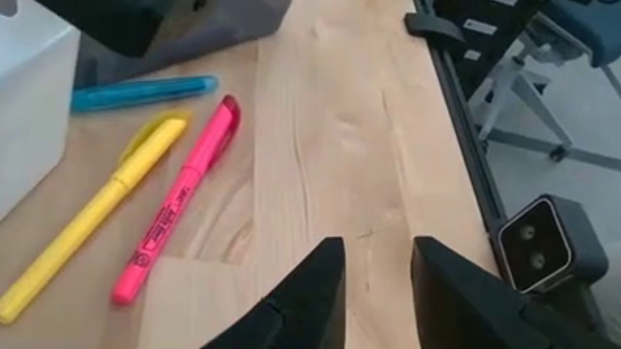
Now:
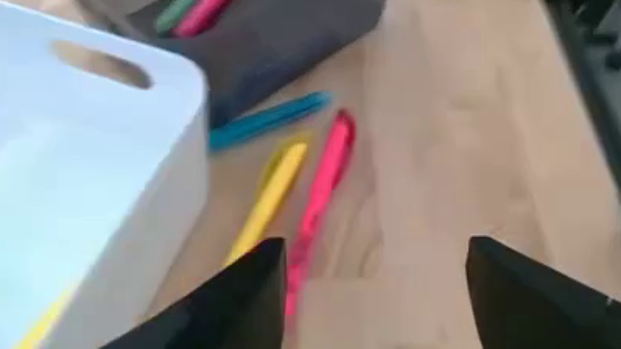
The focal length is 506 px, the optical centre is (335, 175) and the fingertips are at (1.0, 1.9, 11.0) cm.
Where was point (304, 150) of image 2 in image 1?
[182, 127]
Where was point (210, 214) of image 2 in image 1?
[63, 173]
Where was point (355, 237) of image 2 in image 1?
[224, 221]
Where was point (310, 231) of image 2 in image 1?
[176, 207]
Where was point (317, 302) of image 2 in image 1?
[172, 280]
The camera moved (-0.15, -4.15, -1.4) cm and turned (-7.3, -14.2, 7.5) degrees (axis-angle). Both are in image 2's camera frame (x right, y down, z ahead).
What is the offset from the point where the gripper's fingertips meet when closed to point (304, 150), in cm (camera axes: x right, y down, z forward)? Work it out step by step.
Match in image 1: (182, 127)
Lens distortion: small
Without the rotation = (182, 127) rotated by (7.3, 14.2, -7.5) degrees = (301, 76)
Disparity in y = 76 - 150 = -74 px
Pixels from centre = 76 - 175 = -99 px
Depth = (focal length * move down - pixels from centre * move ahead) / disparity = (506 * (-4.15) - (-99) * (-1.4)) / (-74) = (-2099.9 - 138.6) / (-74) = -2238.5 / (-74) = 30.2 cm
Right of the camera = (x - centre x) * depth / focal length = (304 - 335) * 30.2 / 506 = -1.9 cm
Down from the camera = (y - centre y) * depth / focal length = (150 - 175) * 30.2 / 506 = -1.5 cm
Offset = (right, down, depth) - fingertips = (-1.9, -1.5, 30.2) - (1.0, 1.9, 11.0) = (-2.9, -3.4, 19.2) cm
Between the fingers? no
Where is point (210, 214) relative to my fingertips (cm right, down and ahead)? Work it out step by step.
Match in image 1: (63, 173)
Lens distortion: small
Without the rotation = (63, 173) rotated by (7.3, 14.2, -7.5) degrees = (205, 136)
Disparity in y = 136 - 214 = -78 px
Pixels from centre = 136 - 175 = -39 px
Depth = (focal length * move down - pixels from centre * move ahead) / disparity = (506 * (-4.15) - (-39) * (-1.4)) / (-78) = (-2099.9 - 54.6) / (-78) = -2154.5 / (-78) = 27.6 cm
Right of the camera = (x - centre x) * depth / focal length = (210 - 335) * 27.6 / 506 = -6.8 cm
Down from the camera = (y - centre y) * depth / focal length = (214 - 175) * 27.6 / 506 = 2.1 cm
Offset = (right, down, depth) - fingertips = (-6.8, 2.1, 27.6) - (1.0, 1.9, 11.0) = (-7.8, 0.2, 16.6) cm
Between the fingers? no
